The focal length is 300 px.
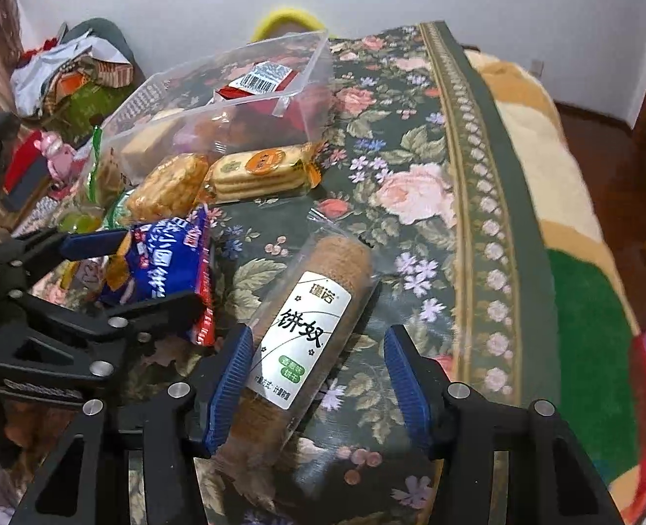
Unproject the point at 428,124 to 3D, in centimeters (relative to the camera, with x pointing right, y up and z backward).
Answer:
(9.3, 12.0, -23.6)

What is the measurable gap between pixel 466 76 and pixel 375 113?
5.78 inches

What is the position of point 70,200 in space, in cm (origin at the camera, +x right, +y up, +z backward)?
(-38.0, 9.3, -33.5)

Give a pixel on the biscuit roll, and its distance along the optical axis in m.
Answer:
[308,331], 0.123 m

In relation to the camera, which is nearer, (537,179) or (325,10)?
(537,179)

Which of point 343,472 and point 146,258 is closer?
point 343,472

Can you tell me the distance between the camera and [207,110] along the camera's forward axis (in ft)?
0.645

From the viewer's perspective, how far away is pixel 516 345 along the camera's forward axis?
12.6 centimetres

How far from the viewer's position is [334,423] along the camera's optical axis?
0.120 metres

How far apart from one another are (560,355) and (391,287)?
4.09 inches

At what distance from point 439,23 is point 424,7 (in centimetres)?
83.8

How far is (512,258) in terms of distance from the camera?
0.499 ft

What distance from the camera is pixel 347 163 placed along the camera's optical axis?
0.228 metres

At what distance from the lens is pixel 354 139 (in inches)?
9.69

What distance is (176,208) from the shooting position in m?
0.213

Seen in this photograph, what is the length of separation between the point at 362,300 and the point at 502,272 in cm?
8.3

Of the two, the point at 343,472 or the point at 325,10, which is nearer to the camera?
the point at 343,472

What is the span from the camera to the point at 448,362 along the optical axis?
0.131 metres
